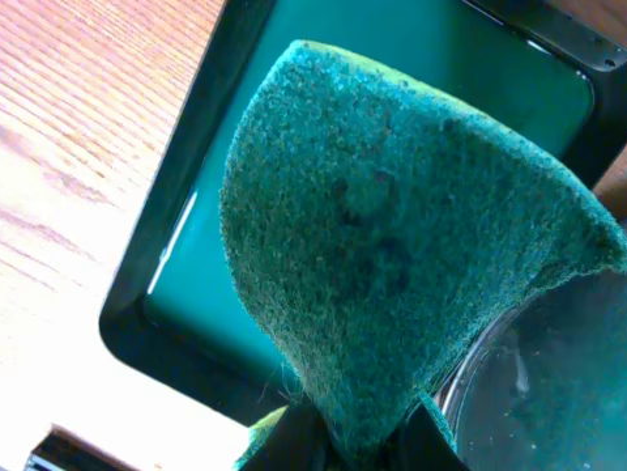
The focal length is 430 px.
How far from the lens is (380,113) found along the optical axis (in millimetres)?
67

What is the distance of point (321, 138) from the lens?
70mm

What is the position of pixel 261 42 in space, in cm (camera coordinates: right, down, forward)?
(-2.7, -10.3, 22.9)

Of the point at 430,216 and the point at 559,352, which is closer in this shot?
the point at 430,216

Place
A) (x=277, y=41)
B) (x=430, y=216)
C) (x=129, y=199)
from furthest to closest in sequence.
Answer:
(x=129, y=199), (x=277, y=41), (x=430, y=216)

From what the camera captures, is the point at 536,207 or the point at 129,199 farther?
the point at 129,199

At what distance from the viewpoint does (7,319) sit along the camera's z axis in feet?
1.036

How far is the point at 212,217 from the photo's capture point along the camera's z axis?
0.264 metres

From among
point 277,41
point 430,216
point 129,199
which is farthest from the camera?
point 129,199

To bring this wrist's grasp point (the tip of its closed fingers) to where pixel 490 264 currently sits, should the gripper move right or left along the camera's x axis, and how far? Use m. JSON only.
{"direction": "right", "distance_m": 0.020}

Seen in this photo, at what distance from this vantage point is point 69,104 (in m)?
0.262

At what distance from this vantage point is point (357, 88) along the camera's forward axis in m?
0.069

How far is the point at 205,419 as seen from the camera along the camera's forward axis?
31.2 centimetres

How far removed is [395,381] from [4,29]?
0.300 meters

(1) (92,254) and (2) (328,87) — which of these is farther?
(1) (92,254)

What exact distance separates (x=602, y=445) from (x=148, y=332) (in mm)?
302

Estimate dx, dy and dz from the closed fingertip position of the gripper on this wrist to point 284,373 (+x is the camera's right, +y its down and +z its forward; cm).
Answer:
(-2.7, 5.8, 19.0)

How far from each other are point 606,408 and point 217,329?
254 millimetres

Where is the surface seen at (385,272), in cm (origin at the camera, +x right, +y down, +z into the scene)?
(1.2, 0.6, 6.6)

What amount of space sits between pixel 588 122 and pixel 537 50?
46 millimetres

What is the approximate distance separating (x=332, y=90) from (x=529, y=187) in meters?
0.036

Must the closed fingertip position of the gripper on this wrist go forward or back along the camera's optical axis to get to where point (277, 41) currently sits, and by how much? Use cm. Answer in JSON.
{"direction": "forward", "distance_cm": 13.3}

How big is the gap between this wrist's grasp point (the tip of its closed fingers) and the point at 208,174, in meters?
0.189

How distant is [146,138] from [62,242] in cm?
9.5

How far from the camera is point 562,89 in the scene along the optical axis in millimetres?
208

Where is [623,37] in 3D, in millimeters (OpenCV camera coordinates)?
(158, -101, 200)

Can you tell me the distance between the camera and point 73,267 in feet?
0.964
